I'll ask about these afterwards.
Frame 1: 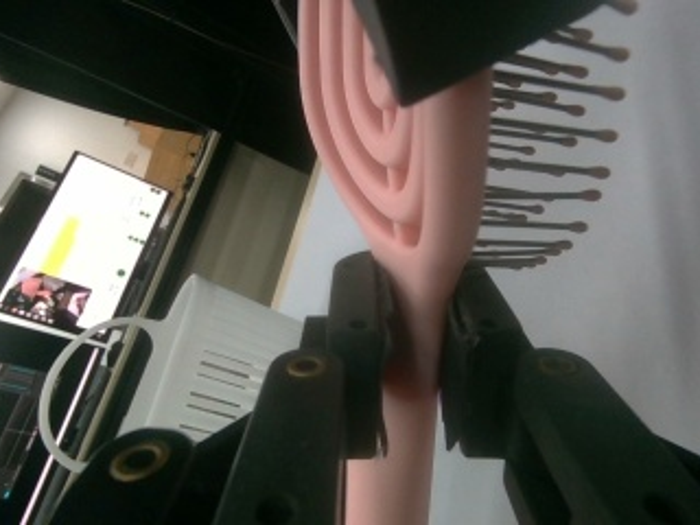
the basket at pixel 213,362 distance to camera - 22 cm
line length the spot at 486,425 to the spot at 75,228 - 184 cm
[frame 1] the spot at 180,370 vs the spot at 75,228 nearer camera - the spot at 180,370
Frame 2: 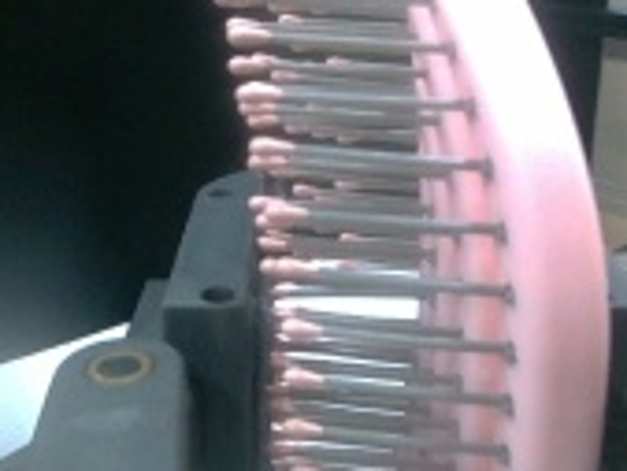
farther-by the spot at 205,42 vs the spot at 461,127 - 136 cm
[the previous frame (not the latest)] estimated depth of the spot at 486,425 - 8 cm
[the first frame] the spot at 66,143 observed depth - 347 cm
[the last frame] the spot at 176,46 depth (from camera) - 141 cm
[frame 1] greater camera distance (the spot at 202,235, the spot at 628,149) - the spot at 202,235
